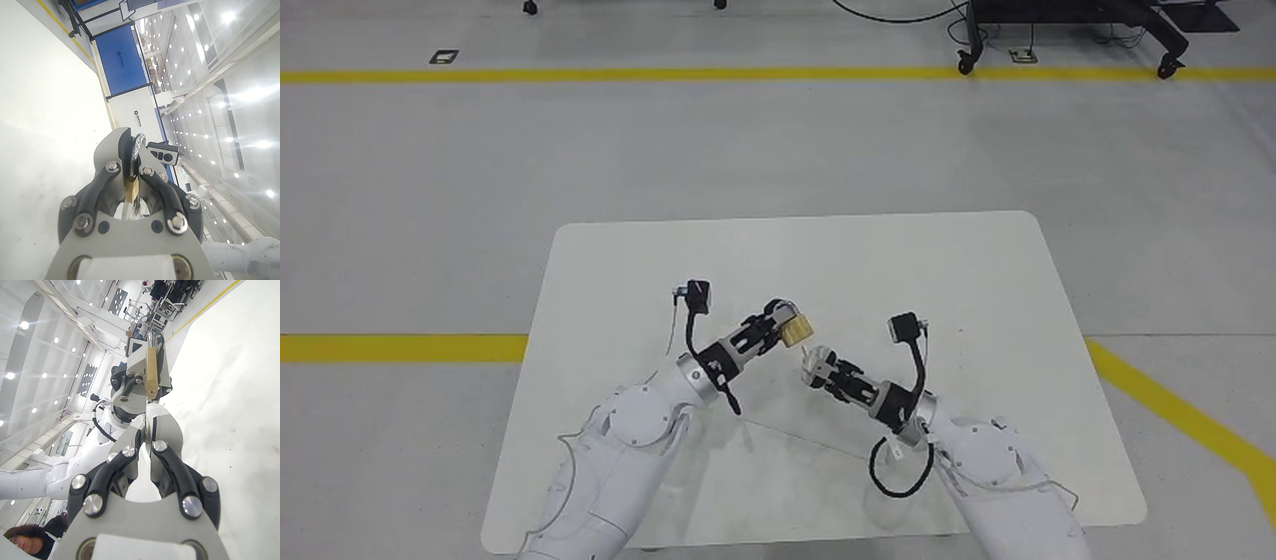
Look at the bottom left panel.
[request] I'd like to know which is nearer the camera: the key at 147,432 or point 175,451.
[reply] point 175,451
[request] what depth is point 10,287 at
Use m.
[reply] 2.45
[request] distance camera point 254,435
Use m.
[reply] 0.18
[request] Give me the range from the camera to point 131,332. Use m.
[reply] 5.34
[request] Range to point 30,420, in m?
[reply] 4.87
